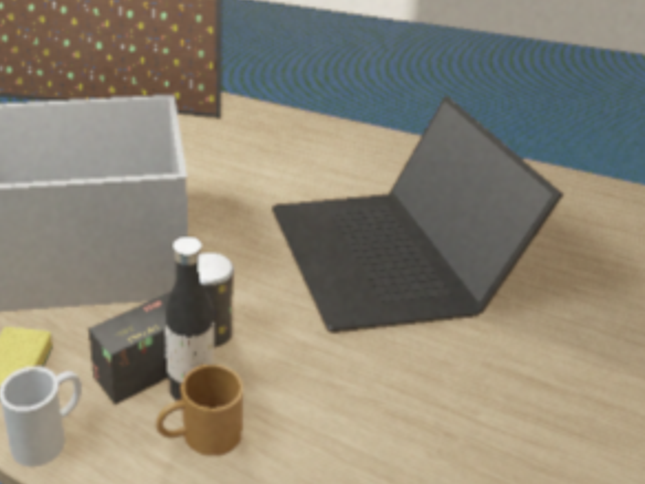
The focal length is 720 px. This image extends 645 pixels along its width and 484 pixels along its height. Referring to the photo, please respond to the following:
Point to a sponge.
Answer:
(12,359)

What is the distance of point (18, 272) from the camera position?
104.1 cm

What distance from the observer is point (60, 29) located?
1282 millimetres

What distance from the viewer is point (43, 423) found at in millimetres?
833

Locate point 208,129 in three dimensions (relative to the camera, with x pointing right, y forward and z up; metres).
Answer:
(-0.263, 1.644, 0.260)

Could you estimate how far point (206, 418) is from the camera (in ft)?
2.861

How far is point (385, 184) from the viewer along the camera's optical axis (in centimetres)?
148.5

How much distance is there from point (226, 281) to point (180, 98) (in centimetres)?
48.8

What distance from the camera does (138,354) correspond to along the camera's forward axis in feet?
3.070

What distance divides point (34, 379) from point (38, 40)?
730mm

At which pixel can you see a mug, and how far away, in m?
(208, 425), 0.878 m

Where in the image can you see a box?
(131, 350)

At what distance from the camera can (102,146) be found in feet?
4.159

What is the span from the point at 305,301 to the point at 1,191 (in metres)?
0.493

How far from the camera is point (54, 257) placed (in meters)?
1.040

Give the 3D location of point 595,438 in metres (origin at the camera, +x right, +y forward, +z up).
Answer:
(0.320, 1.002, -0.230)
